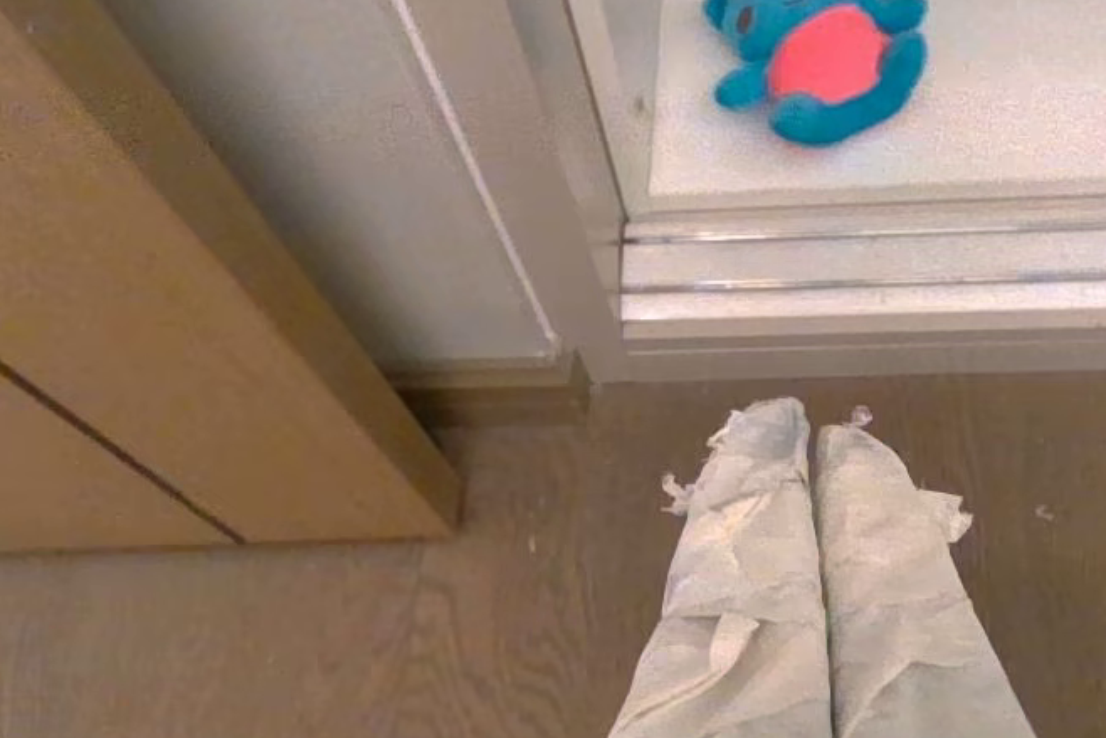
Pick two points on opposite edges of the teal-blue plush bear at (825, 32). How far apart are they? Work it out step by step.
Actual span ≈ 12.7 cm
Endpoints: (739, 54), (924, 7)
Span in the image = √((924 - 739)² + (54 - 7)²) = 191 px
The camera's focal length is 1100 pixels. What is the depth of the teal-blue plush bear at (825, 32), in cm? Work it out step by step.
Distance from the camera = focal length × actual span / span in the image = 1100 × 12.7 / 191 = 73.1 cm
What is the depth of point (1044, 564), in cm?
70.9
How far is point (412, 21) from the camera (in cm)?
48.7
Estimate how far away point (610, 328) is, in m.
0.73
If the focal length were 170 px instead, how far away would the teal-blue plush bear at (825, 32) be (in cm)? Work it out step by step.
Distance from the camera = focal length × actual span / span in the image = 170 × 12.7 / 191 = 11.3 cm
